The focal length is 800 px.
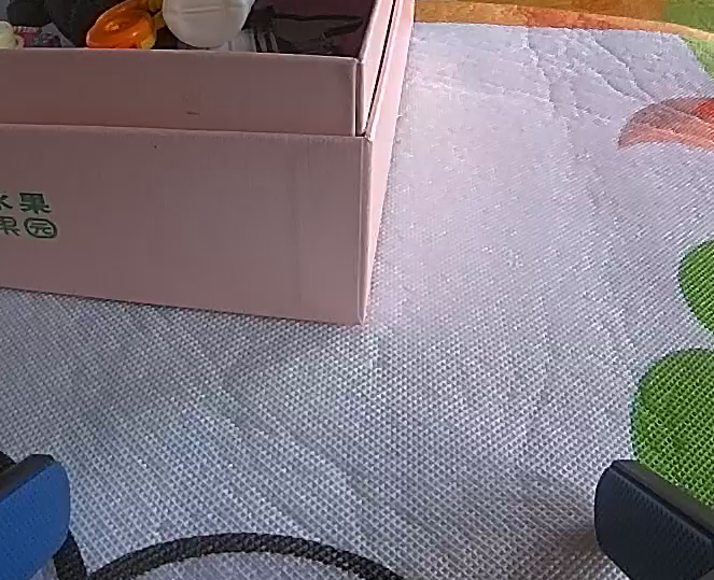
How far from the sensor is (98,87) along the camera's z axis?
0.531ft

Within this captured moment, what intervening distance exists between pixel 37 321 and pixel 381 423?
91mm

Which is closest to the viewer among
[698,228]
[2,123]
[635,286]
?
[2,123]

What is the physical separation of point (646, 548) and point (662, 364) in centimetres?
8.2

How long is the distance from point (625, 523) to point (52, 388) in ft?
0.414

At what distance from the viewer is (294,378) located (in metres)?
0.181

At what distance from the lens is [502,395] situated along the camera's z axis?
0.178 metres

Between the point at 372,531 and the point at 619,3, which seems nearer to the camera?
the point at 372,531

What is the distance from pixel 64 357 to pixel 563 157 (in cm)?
17.1

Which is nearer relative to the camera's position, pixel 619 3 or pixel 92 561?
pixel 92 561

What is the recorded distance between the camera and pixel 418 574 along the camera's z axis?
14.3cm

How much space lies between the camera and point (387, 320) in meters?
0.196

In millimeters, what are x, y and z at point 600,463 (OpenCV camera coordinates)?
(52, 37, 163)

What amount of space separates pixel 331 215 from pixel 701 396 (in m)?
0.097

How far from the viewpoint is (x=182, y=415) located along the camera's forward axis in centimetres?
17.0

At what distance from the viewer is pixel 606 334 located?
0.195 m

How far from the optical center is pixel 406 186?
245 mm

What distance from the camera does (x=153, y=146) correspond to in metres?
0.168

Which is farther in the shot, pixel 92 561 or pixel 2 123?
pixel 2 123

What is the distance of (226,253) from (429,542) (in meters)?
0.080

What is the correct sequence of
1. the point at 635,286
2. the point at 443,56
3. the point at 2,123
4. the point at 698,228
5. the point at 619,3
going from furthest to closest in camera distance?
the point at 619,3 → the point at 443,56 → the point at 698,228 → the point at 635,286 → the point at 2,123

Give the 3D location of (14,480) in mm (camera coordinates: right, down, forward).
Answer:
(-51, 28, 109)

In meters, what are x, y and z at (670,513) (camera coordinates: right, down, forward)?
(0.045, 0.032, 0.106)
